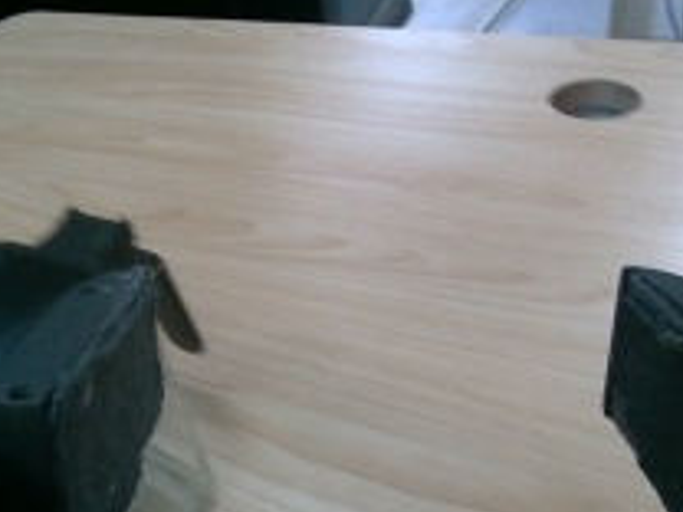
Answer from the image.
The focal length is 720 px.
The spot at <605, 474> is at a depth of 22 cm.
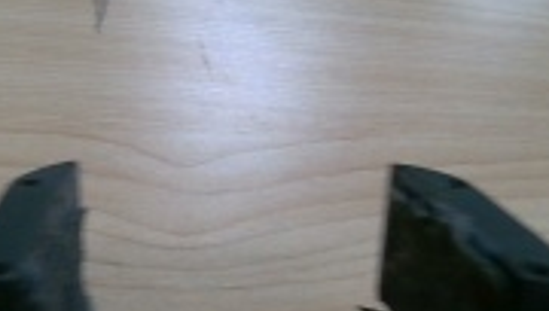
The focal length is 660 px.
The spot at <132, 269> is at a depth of 15 cm.
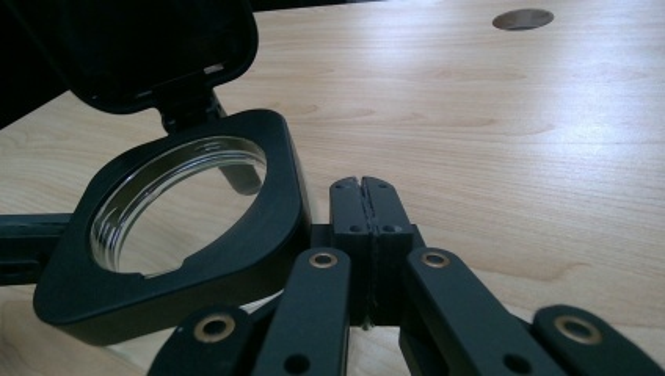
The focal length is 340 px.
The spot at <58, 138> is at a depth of 36 cm.
